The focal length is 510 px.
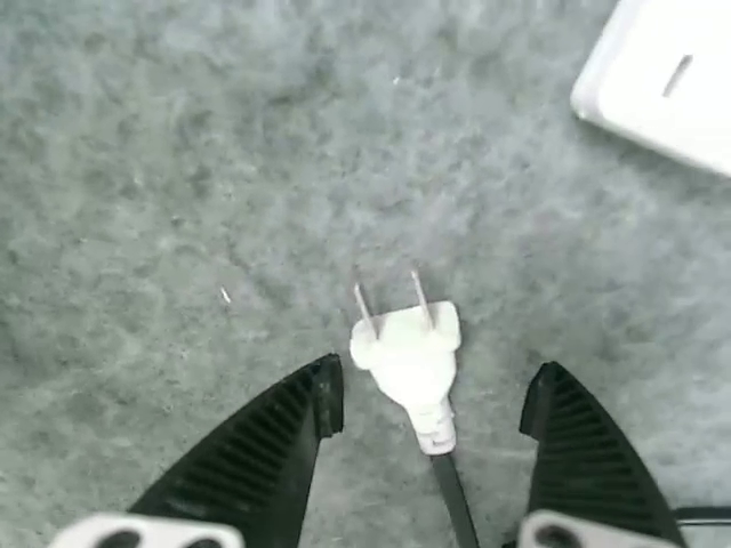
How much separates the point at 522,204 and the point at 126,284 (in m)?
0.101

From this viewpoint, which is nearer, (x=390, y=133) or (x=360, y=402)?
(x=390, y=133)

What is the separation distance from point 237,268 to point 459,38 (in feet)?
0.240

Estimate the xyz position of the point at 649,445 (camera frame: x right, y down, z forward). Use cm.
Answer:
(7.2, 4.5, 13.6)

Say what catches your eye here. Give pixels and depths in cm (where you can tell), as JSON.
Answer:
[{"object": "plug", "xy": [408, 341], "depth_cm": 12.6}, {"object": "cord", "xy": [455, 497]}]

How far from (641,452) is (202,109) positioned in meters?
0.139

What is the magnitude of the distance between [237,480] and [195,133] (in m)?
0.074

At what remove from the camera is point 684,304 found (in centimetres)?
11.8

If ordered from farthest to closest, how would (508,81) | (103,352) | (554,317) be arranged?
(103,352) → (554,317) → (508,81)

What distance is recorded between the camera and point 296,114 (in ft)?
0.365

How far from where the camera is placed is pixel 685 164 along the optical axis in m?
0.106

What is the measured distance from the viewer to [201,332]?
5.44 inches

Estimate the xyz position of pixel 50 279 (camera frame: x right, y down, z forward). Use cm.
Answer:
(-8.6, 0.1, 13.7)

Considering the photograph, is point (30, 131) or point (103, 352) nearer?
point (30, 131)

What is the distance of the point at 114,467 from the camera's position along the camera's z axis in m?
0.163

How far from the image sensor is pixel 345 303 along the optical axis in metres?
0.129

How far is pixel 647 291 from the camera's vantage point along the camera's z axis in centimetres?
11.8

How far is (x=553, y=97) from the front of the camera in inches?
4.08
